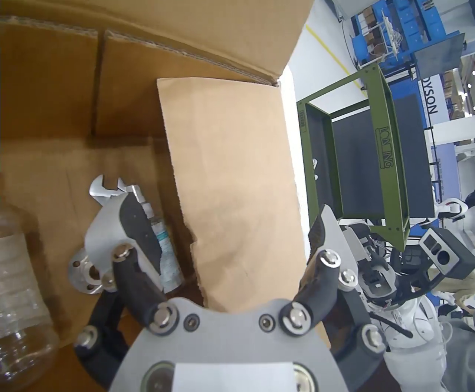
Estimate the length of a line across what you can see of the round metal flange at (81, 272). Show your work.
Physical size ~ 4.6 cm
Endpoints: (72, 256), (94, 293)
Apparent size = sqrt((94 - 72)**2 + (293 - 256)**2) = 43 px
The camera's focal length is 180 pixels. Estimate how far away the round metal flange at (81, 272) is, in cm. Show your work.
Depth = focal length * physical size / apparent size = 180 * 4.6 / 43 = 19.3 cm
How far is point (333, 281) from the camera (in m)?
0.071
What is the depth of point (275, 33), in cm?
14.4
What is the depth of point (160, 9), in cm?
9.3
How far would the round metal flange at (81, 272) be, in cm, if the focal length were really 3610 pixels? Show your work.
Depth = focal length * physical size / apparent size = 3610 * 4.6 / 43 = 386.2 cm
